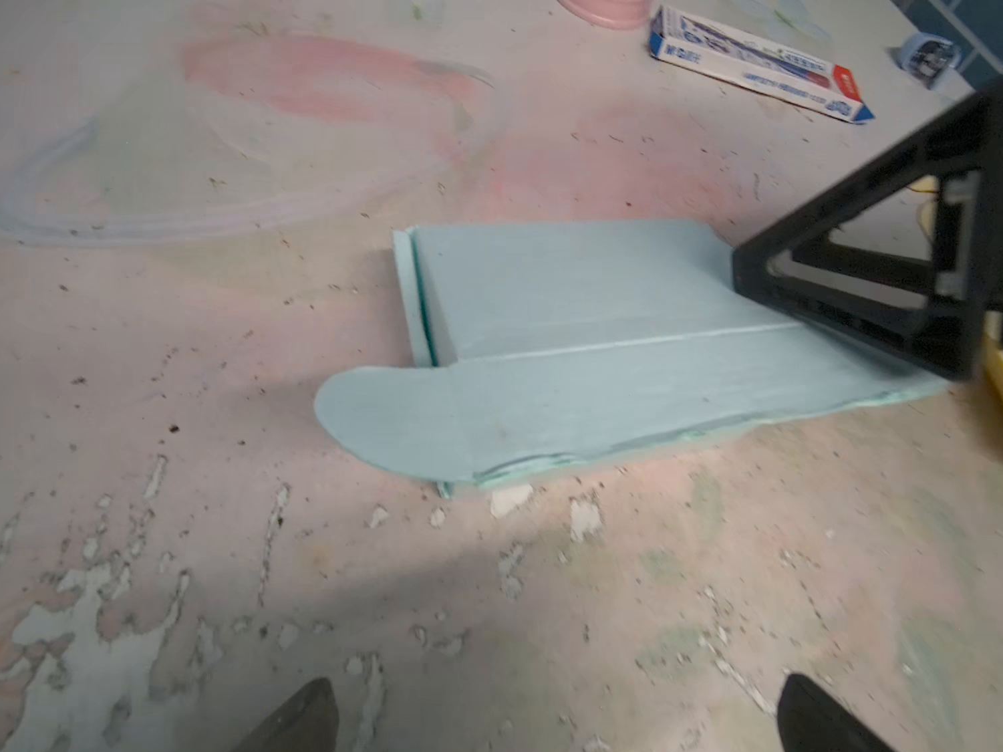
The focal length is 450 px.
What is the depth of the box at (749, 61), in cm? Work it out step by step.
Real span ≈ 19.1 cm
Edge pixels: (650, 28), (861, 99)
Apparent span = √((861 − 650)² + (99 − 28)²) = 223 px
Depth = focal length × real span ÷ apparent span = 450 × 19.1 ÷ 223 = 38.5 cm
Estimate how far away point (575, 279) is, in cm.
16.8
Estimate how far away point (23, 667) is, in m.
0.143
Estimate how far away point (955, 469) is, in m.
0.264
